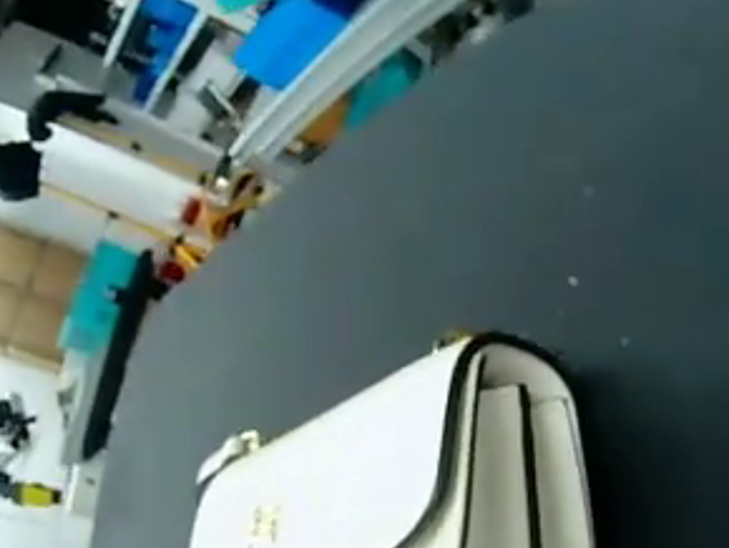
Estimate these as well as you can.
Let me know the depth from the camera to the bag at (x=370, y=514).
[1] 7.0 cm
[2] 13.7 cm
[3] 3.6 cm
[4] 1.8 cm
2
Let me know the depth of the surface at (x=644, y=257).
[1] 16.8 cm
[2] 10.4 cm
1
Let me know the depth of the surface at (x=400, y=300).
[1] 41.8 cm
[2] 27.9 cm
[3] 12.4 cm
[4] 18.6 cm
2
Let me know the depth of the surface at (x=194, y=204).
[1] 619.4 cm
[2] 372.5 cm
2
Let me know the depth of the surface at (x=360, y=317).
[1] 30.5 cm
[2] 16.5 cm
1
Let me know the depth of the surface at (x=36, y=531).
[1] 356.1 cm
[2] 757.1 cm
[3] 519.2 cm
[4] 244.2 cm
4
